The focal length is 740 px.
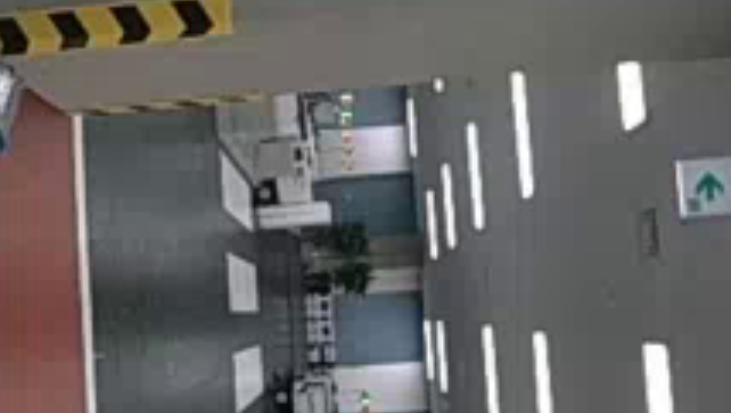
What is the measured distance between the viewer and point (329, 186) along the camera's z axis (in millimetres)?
11009

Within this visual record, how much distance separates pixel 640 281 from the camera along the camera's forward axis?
4.283 metres

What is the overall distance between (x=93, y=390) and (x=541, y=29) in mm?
2303

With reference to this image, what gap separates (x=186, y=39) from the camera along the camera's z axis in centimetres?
227.8

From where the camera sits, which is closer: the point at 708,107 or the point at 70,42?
the point at 70,42

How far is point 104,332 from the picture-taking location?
332.7 centimetres

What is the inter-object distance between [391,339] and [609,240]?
6093 millimetres

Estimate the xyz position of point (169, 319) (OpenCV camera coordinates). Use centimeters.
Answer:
(-124.2, 70.9, 452.0)

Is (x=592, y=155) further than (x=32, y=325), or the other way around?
(x=592, y=155)

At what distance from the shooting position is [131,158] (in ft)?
13.176

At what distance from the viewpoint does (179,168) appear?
5210mm

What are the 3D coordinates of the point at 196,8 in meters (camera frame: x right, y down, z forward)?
(-0.506, -0.581, 2.205)

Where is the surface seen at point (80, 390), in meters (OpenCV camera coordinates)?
(-1.205, 0.776, 2.958)

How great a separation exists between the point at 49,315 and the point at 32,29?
110.8cm

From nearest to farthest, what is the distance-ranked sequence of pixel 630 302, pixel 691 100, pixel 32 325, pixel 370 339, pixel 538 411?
1. pixel 32 325
2. pixel 691 100
3. pixel 630 302
4. pixel 538 411
5. pixel 370 339

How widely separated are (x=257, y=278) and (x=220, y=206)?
6.891 feet

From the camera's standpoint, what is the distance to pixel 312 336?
10.455m

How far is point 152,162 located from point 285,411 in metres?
5.773

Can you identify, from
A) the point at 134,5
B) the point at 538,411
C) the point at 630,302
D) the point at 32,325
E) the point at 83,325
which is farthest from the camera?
the point at 538,411

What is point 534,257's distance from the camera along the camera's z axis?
666.4 cm

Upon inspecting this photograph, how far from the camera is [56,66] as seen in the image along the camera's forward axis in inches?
94.77

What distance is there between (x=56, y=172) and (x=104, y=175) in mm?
633

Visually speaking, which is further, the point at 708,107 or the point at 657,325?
the point at 657,325
